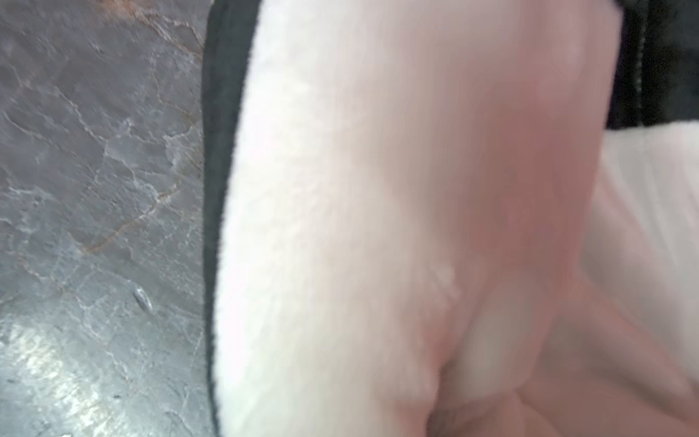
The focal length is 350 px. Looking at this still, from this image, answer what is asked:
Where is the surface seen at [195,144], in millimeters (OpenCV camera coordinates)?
(-69, -31, 155)

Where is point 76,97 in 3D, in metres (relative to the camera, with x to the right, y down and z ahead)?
(-0.119, -0.050, 0.150)

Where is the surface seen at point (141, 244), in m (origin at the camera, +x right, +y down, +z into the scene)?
(-0.087, 0.010, 0.146)

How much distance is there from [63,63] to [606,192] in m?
0.245

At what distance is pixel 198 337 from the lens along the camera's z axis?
0.145 m

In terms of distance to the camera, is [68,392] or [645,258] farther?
[645,258]

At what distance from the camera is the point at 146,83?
15.5 cm

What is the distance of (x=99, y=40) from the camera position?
0.155m

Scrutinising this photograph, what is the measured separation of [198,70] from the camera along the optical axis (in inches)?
6.28

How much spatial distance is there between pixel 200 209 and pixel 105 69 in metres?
0.073

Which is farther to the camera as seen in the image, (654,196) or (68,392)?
(654,196)

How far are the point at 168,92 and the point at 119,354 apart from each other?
105 millimetres

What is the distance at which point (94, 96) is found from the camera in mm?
151

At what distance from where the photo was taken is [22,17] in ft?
0.497

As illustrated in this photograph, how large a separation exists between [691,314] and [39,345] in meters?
0.267

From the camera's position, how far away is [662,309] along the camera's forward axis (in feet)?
0.506

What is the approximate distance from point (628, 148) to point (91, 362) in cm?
24.0

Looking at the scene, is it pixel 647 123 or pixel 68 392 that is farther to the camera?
pixel 647 123

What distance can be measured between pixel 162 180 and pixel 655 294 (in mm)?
217

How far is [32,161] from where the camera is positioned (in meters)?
0.145

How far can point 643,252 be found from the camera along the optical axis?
0.512ft
